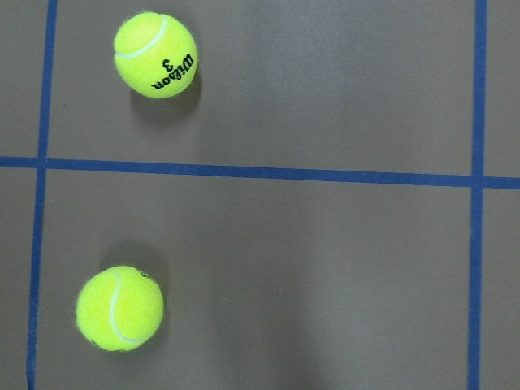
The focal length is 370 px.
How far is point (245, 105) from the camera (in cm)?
33.8
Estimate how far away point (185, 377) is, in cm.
33.8
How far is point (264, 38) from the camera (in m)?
0.34
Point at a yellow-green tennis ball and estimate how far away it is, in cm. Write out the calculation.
Position in the image: (119, 302)
Endpoints: (76, 308), (162, 308)
Span in the image = 162 - 76 = 86 px
Actual span ≈ 6.6 cm
Distance from the camera = focal length · actual span / span in the image = 370 · 6.6 / 86 = 28.4 cm
